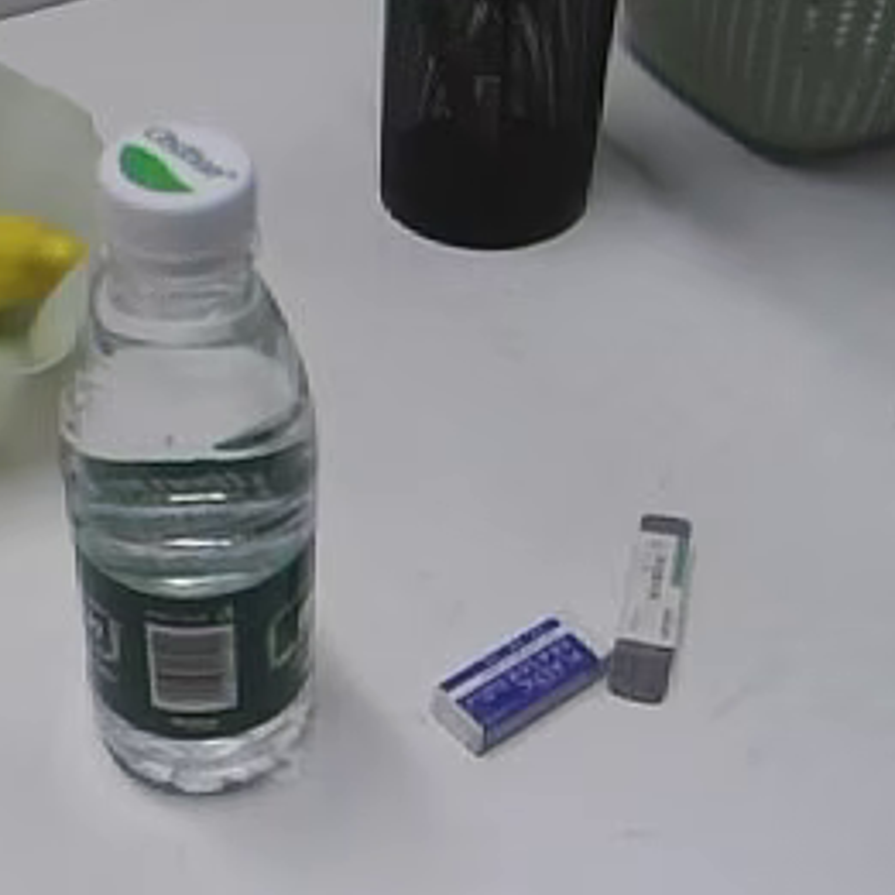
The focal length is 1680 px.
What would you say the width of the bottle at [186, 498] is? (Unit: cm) 5.6 cm.
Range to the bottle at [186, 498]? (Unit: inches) 14.3 in.
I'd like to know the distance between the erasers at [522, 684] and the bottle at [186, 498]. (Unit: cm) 12.9 cm.
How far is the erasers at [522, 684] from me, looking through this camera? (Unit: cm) 45.4 cm.
